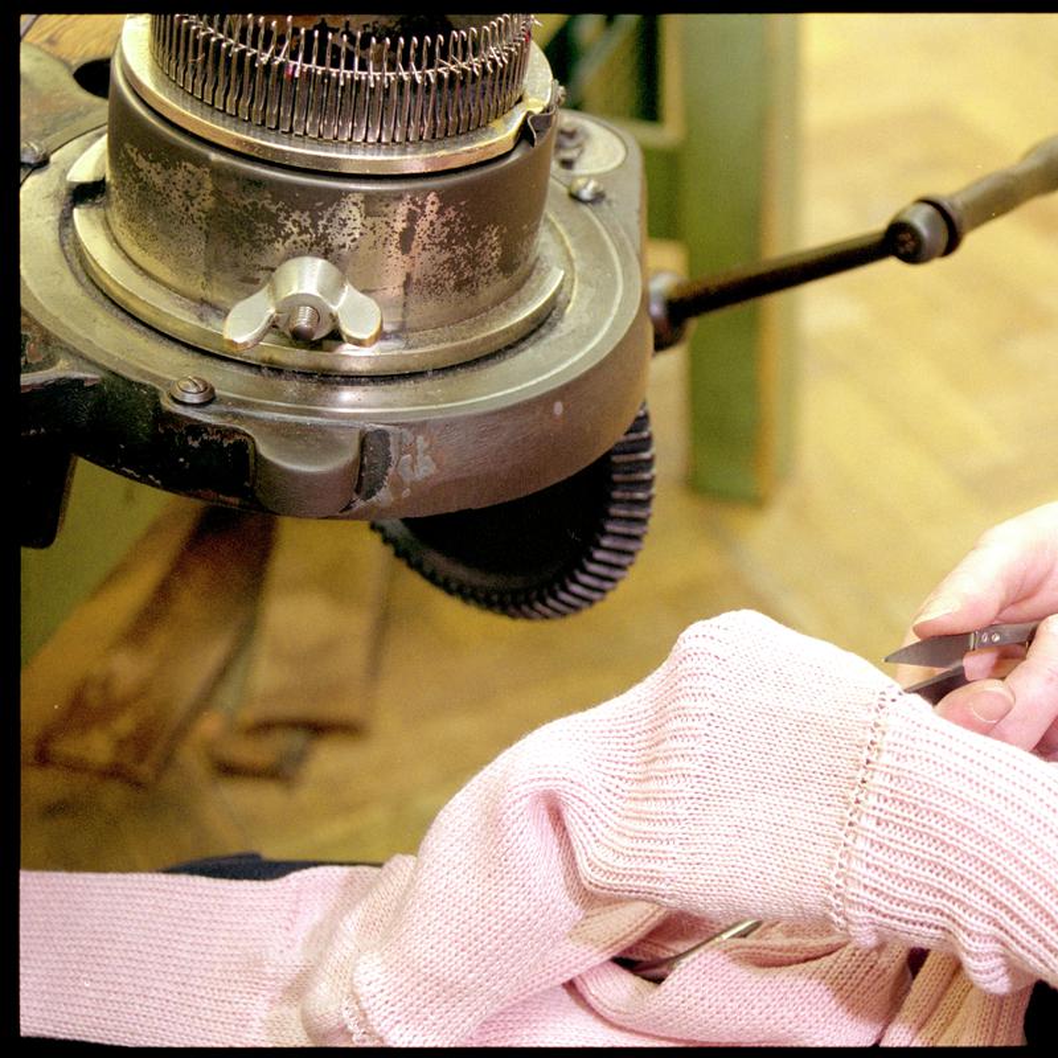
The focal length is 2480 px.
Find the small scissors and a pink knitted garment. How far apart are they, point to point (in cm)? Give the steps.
Small scissors: at (955, 655), depth ~ 111.6 cm
Pink knitted garment: at (680, 866), depth ~ 102.0 cm
Offset in the image plane ~ 14.5 cm
Depth offset = 111.6 - 102.0 = 9.6 cm
Total distance = sqrt(offset in the image plane**2 + depth offset**2) = sqrt(14.5**2 + 9.6**2) = 17.4 cm
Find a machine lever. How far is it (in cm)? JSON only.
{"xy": [897, 240], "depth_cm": 129.0}
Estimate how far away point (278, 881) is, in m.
1.205
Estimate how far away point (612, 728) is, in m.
1.058
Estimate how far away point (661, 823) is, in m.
1.025
